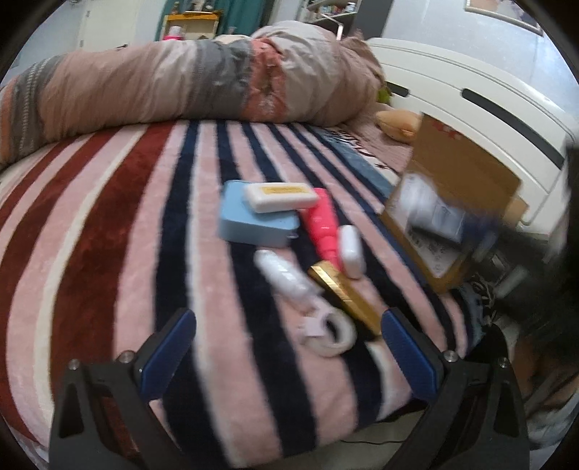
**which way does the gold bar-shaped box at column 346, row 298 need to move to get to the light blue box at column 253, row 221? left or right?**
Left

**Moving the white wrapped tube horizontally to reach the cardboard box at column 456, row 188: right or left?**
Right

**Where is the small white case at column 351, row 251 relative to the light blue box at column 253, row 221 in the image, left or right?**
Right

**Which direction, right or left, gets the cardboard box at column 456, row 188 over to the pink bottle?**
Left

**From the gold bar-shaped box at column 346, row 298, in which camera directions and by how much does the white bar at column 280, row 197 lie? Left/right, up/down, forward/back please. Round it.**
2 inches left / 4 inches up / 1 inch forward

